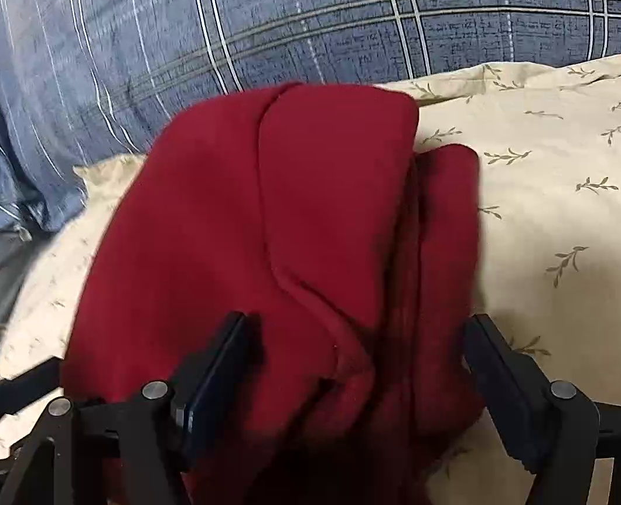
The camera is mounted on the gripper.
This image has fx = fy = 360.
Prompt: Which is closer to the camera if you compare point [600, 56] and point [429, 279]?
Response: point [429, 279]

Prompt: point [432, 131] vs point [328, 74], which is further away
Response: point [328, 74]

Prompt: what depth is point [286, 35] at
[cm]
Response: 24.1 cm

